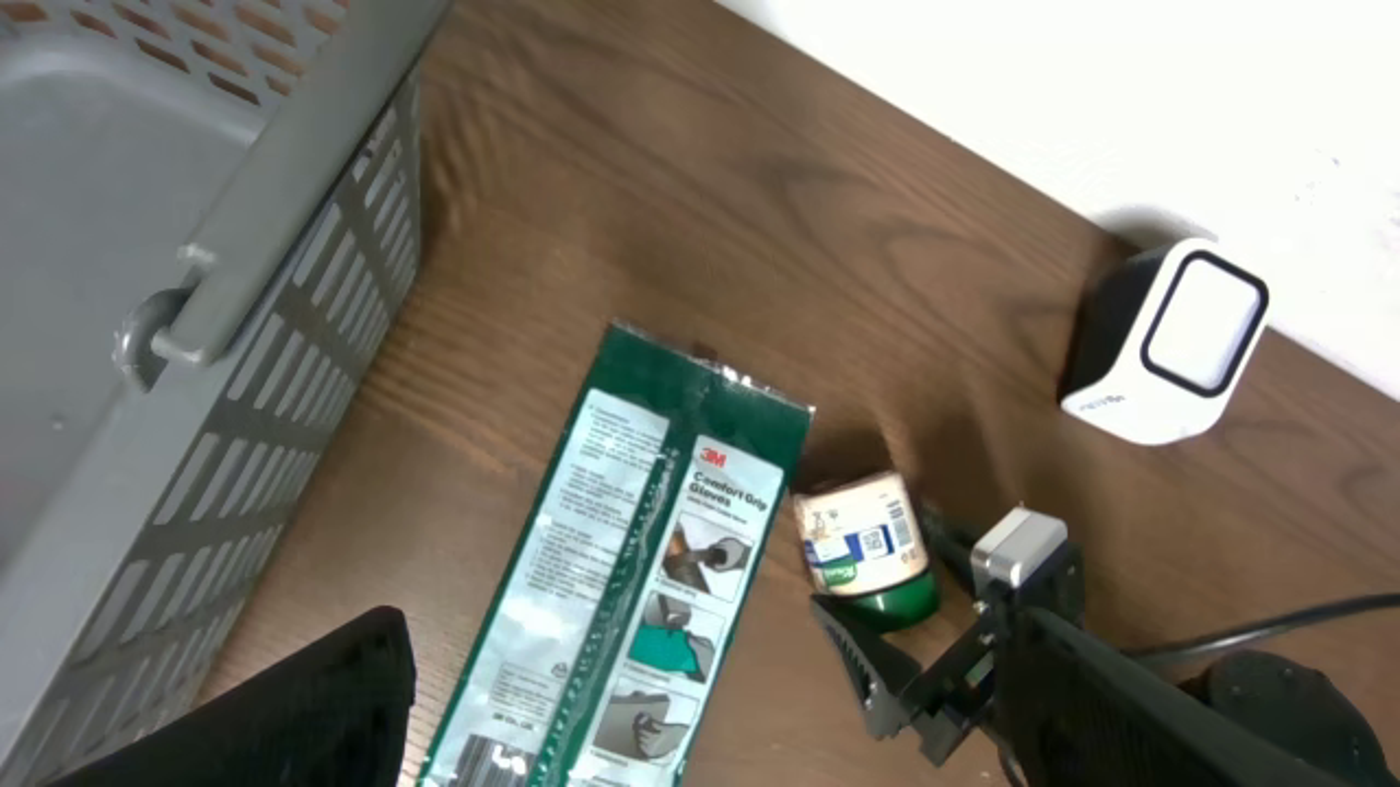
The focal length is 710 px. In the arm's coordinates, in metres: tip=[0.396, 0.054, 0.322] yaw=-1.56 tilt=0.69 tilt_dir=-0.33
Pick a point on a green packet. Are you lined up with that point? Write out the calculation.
Green packet: pixel (604, 637)
Spot straight below the gripper: (547, 557)
Offset right in the picture ≈ 0.034 m
Offset up in the picture ≈ -0.043 m
Picture right, in the arm's axes = (cos(yaw), sin(yaw)) = (cos(-1.56), sin(-1.56)) = (0.011, -1.000)
Picture up, in the arm's axes = (-sin(yaw), cos(yaw)) = (1.000, 0.011)
Move = offset right × picture right + offset up × picture up = 0.034 × (0.011, -1.000) + (-0.043) × (1.000, 0.011) = (-0.043, -0.034) m
Target = tip + move = (0.396, 0.054) + (-0.043, -0.034) = (0.353, 0.020) m
Distance to move = √((-0.043)² + (-0.034)²) = 0.055 m
Lined up (within 0.02 m)? 0.055 ≥ 0.02, so no
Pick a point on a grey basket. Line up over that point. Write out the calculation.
Grey basket: pixel (211, 116)
Spot straight below the gripper: (547, 557)
Offset right in the picture ≈ -0.188 m
Offset up in the picture ≈ 0.229 m
Picture right, in the arm's axes = (cos(yaw), sin(yaw)) = (cos(-1.56), sin(-1.56)) = (0.011, -1.000)
Picture up, in the arm's axes = (-sin(yaw), cos(yaw)) = (1.000, 0.011)
Move = offset right × picture right + offset up × picture up = -0.188 × (0.011, -1.000) + 0.229 × (1.000, 0.011) = (0.227, 0.191) m
Target = tip + move = (0.396, 0.054) + (0.227, 0.191) = (0.623, 0.245) m
Distance to move = √(0.227² + 0.191²) = 0.297 m
Lined up before the move (within 0.02 m)? 0.297 ≥ 0.02, so no
